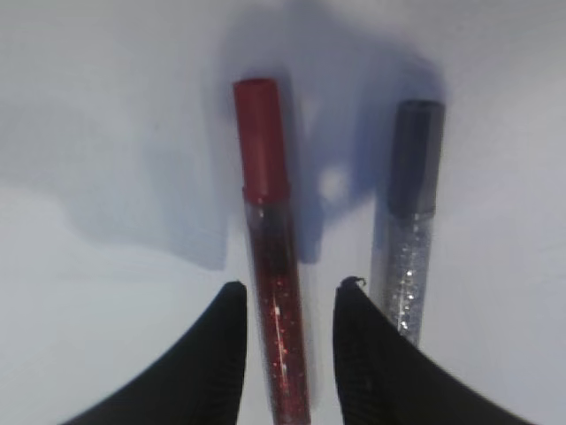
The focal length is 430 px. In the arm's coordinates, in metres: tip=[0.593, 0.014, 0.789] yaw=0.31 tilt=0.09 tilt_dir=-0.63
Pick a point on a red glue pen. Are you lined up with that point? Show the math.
Red glue pen: at (267, 249)
Spot straight below the gripper: (289, 282)
Gap right in the image ≈ -0.007 m
Gap up in the image ≈ 0.012 m
Image right, in the arm's axes = (cos(yaw), sin(yaw)) = (cos(0.31), sin(0.31)) = (0.952, 0.305)
Image up, in the arm's axes = (-sin(yaw), cos(yaw)) = (-0.305, 0.952)
Move = gap right * image right + gap up * image up = -0.007 * (0.952, 0.305) + 0.012 * (-0.305, 0.952) = (-0.010, 0.009) m
Goal = tip + move = (0.593, 0.014) + (-0.010, 0.009) = (0.583, 0.023) m
Distance to move = sqrt((-0.010)^2 + 0.009^2) = 0.013 m
Lined up (within 0.02 m)? 0.013 < 0.02, so yes
